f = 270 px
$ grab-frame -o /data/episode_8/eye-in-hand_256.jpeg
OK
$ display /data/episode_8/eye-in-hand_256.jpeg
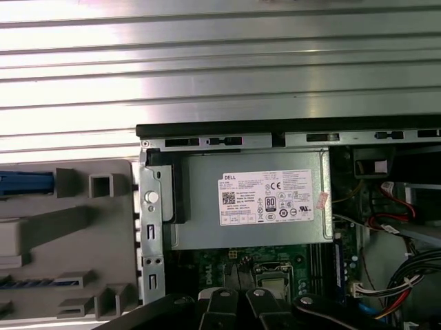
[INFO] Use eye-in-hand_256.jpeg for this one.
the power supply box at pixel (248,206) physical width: 0.077 meters.
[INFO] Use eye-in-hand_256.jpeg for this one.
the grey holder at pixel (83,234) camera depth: 0.367 meters.
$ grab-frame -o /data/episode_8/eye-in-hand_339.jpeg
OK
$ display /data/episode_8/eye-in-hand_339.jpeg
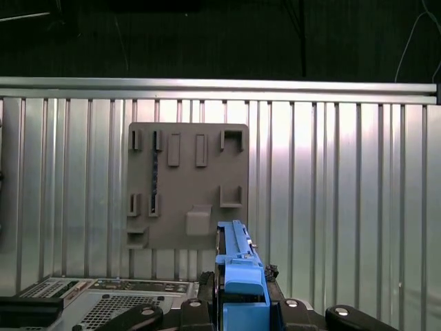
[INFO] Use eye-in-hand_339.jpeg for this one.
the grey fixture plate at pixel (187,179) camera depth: 0.463 meters.
